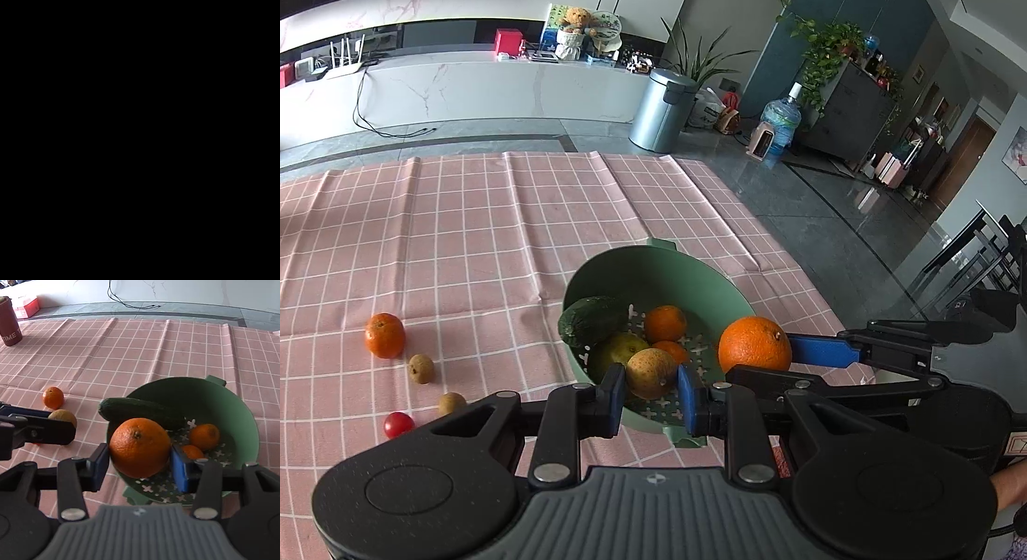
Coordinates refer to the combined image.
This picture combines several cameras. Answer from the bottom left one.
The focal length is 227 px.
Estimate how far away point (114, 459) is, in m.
0.13
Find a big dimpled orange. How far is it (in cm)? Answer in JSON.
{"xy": [140, 447], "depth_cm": 12.7}
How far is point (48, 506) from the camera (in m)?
0.29
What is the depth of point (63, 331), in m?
0.66
